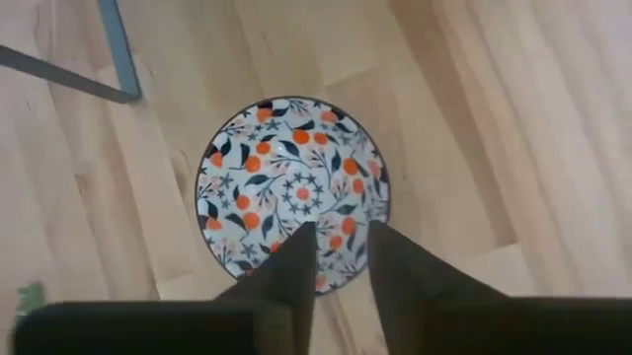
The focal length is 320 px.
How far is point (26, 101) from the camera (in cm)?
28.6
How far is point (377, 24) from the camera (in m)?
0.237
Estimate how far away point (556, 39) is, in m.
0.218
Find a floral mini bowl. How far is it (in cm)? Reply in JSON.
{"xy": [297, 187], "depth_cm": 23.5}
